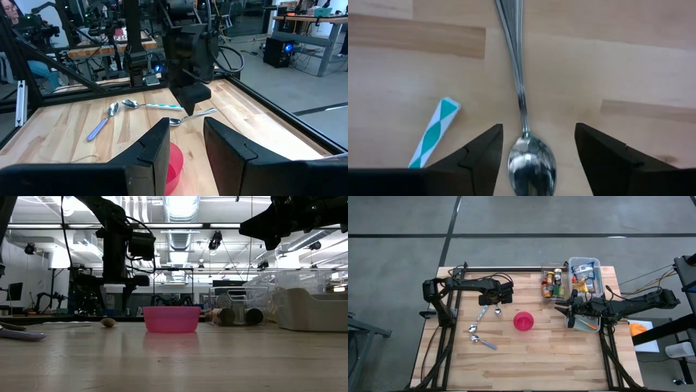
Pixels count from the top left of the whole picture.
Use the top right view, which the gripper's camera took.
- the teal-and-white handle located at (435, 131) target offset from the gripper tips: left 7.8 cm, down 1.3 cm, forward 2.1 cm
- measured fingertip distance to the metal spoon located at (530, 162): 4.3 cm
